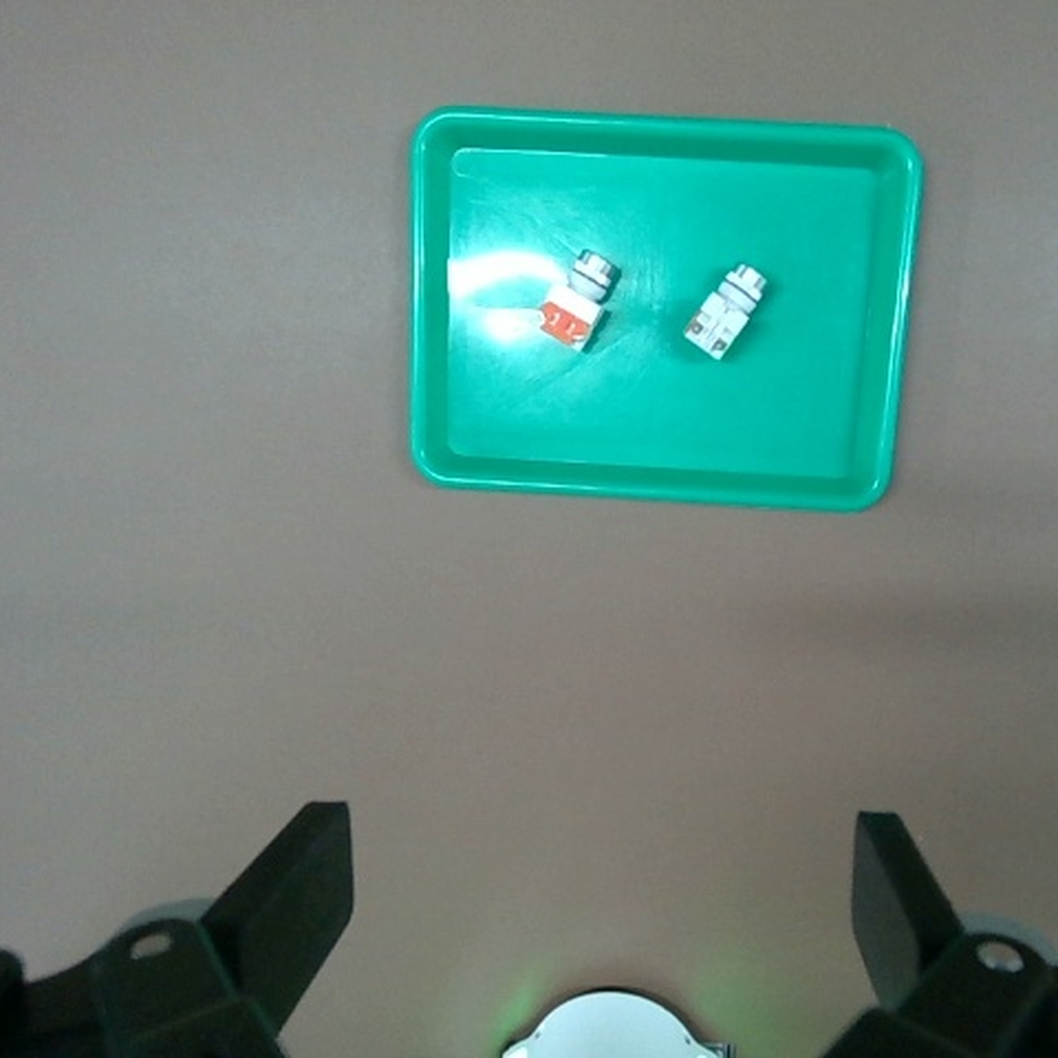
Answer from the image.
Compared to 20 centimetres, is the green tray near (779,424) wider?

yes

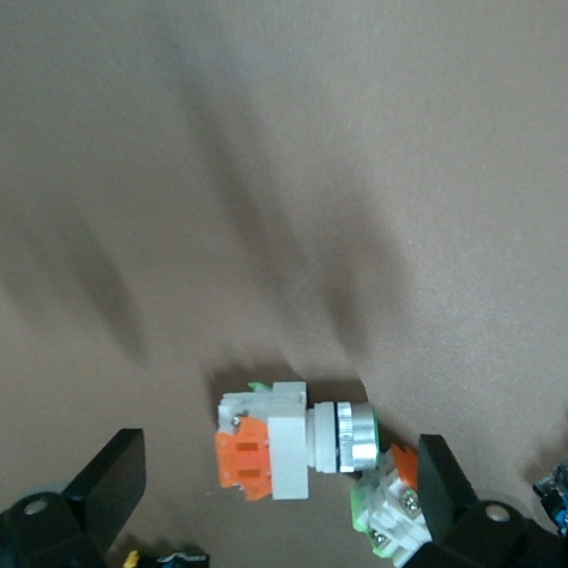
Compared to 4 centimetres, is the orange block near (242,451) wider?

no

